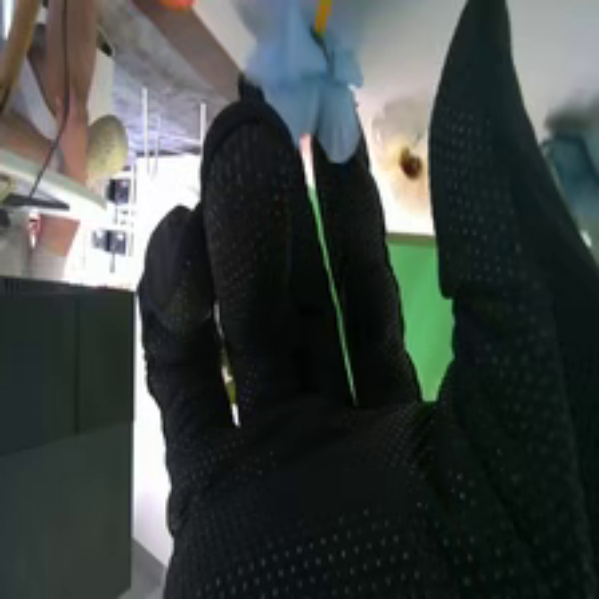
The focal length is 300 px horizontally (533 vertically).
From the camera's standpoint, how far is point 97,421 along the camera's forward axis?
57.5 centimetres

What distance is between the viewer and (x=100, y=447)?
0.577 meters

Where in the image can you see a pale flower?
(407, 161)

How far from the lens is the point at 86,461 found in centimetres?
55.6
